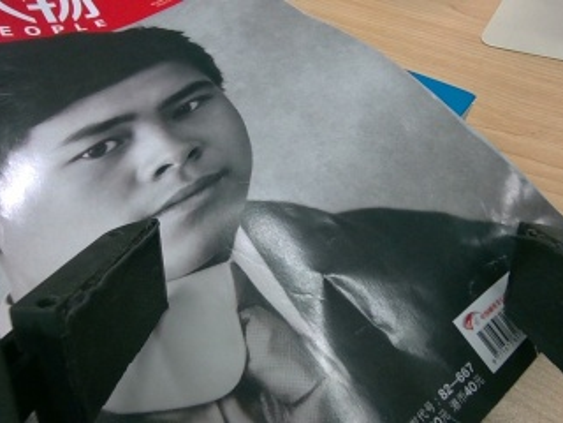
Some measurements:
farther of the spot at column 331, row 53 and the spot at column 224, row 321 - the spot at column 331, row 53
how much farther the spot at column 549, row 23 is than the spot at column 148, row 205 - 115 mm
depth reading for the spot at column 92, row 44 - 173 mm
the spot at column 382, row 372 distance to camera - 76 mm
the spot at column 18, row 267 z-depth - 104 mm
